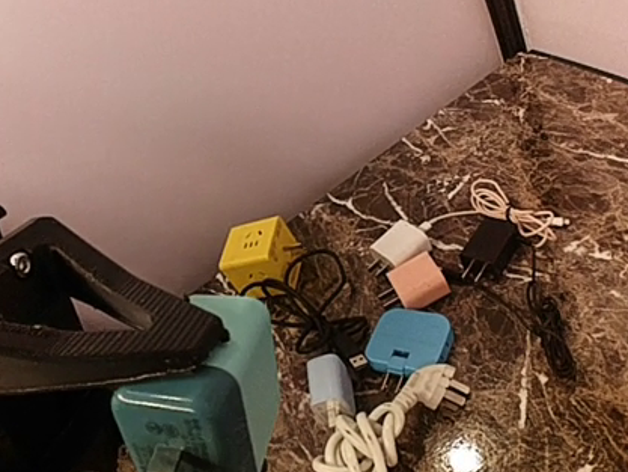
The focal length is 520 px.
Which is the smaller physical object here, the yellow cube seen at x=259, y=249 or the plug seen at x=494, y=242?
the plug
Identify the direction, left or right, in which the blue square adapter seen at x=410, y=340 must move to be horizontally centred in the picture.
left
Seen in the photo, is the blue square adapter positioned left or right of the yellow cube seen at x=259, y=249?
right
I'm trying to figure out the layout here. Is the yellow cube seen at x=259, y=249 on the left or the right of the plug in the photo?
left
To head to the yellow cube seen at x=259, y=249, should the blue square adapter move down or up in the image?
up
